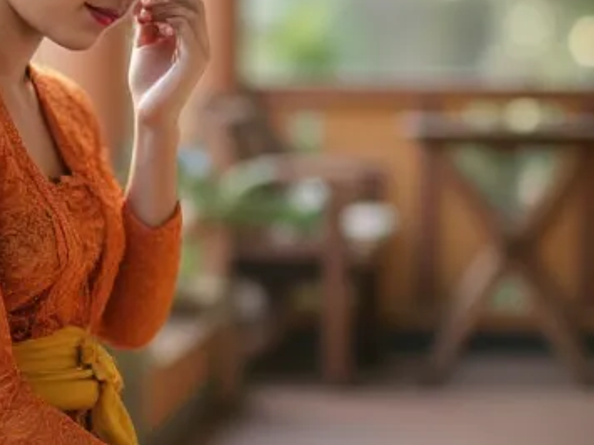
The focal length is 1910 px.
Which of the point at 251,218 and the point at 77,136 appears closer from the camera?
the point at 77,136

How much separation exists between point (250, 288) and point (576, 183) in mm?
1715

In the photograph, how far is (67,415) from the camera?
6.99ft

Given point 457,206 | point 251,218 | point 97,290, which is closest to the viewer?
point 97,290

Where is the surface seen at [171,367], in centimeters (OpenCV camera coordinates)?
(-34, 39, 513)

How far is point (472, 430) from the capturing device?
584 cm

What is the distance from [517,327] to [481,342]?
0.54 feet

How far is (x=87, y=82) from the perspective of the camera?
4.83m

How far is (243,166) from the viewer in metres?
7.05

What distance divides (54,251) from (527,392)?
4734mm

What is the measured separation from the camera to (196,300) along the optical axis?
20.5 ft

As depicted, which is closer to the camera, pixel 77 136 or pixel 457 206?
pixel 77 136

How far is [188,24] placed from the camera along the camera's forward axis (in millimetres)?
2345

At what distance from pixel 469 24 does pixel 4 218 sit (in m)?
8.11

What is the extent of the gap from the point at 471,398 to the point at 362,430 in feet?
2.76

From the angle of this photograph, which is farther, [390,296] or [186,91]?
[390,296]

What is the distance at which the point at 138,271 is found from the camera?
247 cm

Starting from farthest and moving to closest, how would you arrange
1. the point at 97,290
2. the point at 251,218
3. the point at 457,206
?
the point at 457,206 → the point at 251,218 → the point at 97,290

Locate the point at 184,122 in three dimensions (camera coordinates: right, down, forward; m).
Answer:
(-0.46, -0.41, 7.78)

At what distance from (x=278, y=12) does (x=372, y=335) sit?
3320 millimetres

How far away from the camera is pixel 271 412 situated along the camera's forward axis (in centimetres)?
616

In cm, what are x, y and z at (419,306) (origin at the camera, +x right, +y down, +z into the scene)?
(50, 35, 788)

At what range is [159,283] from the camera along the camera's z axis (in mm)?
2474
